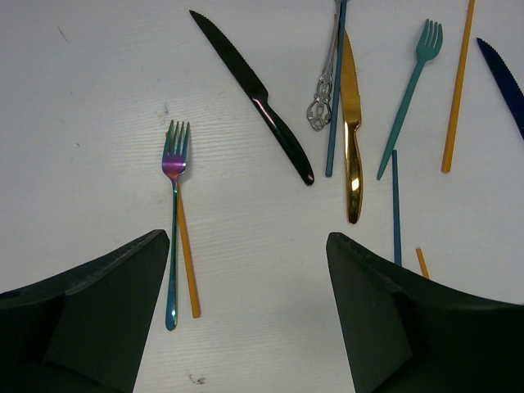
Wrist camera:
- After turning the image 90 degrees counterclockwise, is the black knife at pixel <260, 102> above or below the teal fork at pixel <409, 90>?
- Below
- Would the gold knife at pixel <351, 139> sit on the left once the photo is rotated through 180 degrees?
- Yes
- Does nudging the teal fork at pixel <409, 90> toward the left edge of the picture mean closing in on the iridescent fork at pixel <174, 164> sideways?
- Yes
- In the picture, is moving to the iridescent fork at pixel <174, 164> from the centre a move towards or away from the left edge?
- Towards
